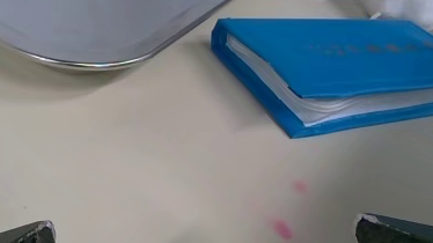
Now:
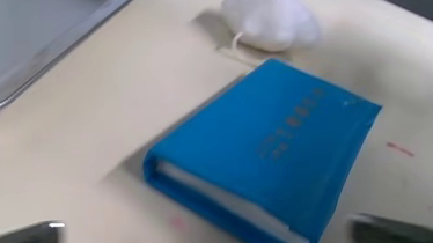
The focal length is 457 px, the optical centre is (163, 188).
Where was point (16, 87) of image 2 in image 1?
[156, 45]
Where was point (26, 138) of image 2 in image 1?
[160, 93]
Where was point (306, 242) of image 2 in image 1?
moved
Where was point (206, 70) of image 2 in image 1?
hidden
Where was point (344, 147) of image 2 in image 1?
moved
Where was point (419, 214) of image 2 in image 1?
out of view
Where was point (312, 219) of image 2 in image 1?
moved
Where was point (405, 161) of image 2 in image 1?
out of view
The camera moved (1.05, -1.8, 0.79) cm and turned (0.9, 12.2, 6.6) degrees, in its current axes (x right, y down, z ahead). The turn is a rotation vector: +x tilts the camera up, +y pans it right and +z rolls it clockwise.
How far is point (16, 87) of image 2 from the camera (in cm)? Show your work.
Match in image 1: (156, 45)
Lens distortion: small
With the camera's turn undone = (156, 45) rotated by (-0.9, -12.2, -6.6) degrees = (41, 56)
Disparity in y = 56 - 87 = -31 px
Pixels from centre = 56 - 188 = -132 px
Depth = (focal length × move down - pixels from centre × move ahead) / disparity = (457 × (-1.8) - (-132) × 0.79) / (-31) = (-822.6 - (-104.28)) / (-31) = -718.32 / (-31) = 23.2 cm
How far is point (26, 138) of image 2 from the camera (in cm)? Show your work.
Match in image 1: (160, 93)
Lens distortion: small
With the camera's turn undone = (160, 93) rotated by (-0.9, -12.2, -6.6) degrees = (51, 105)
Disparity in y = 105 - 138 = -33 px
Pixels from centre = 105 - 188 = -83 px
Depth = (focal length × move down - pixels from centre × move ahead) / disparity = (457 × (-1.8) - (-83) × 0.79) / (-33) = (-822.6 - (-65.57)) / (-33) = -757.03 / (-33) = 22.9 cm
